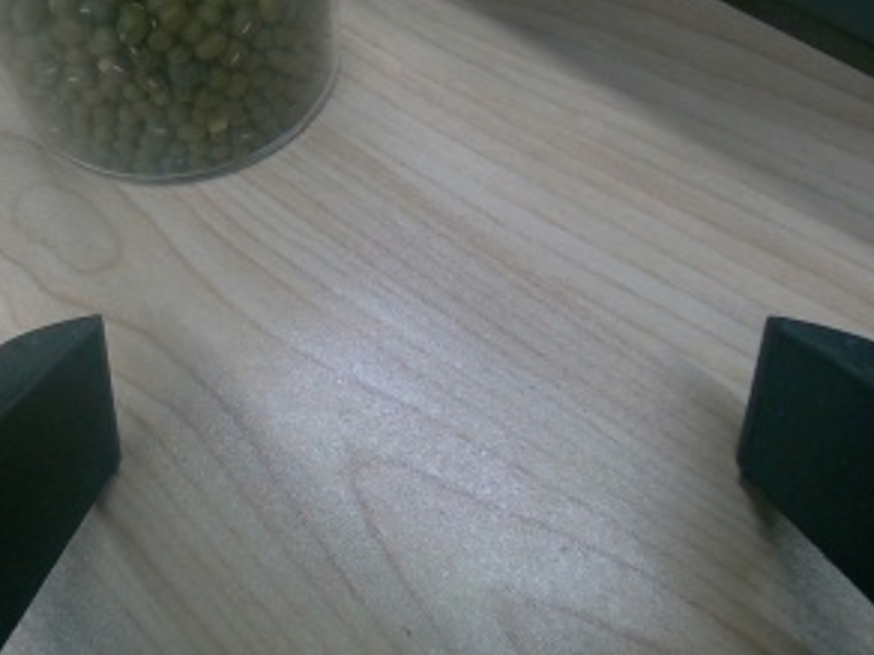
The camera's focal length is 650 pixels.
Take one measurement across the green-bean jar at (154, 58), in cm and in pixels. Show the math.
Actual span ≈ 5.2 cm
Edge pixels: (1, 58), (333, 58)
Span in pixels = 333 - 1 = 332 px
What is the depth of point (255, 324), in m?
0.10
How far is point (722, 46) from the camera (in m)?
0.13
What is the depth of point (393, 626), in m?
0.08
